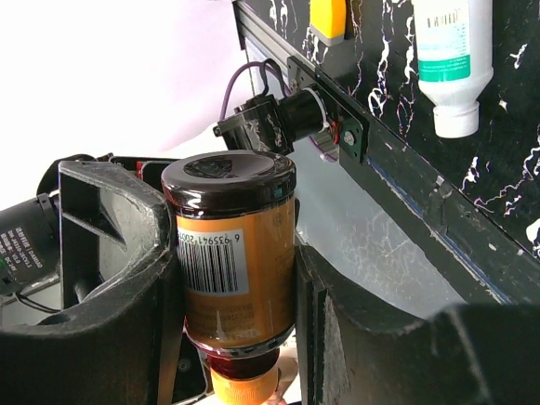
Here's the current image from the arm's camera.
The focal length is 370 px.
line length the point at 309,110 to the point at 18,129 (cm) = 53.5
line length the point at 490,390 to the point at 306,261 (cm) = 8.9
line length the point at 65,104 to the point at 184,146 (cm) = 24.4
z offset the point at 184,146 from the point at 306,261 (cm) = 69.0
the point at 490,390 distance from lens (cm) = 3.0
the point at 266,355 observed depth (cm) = 13.1
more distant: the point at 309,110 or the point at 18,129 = point at 18,129
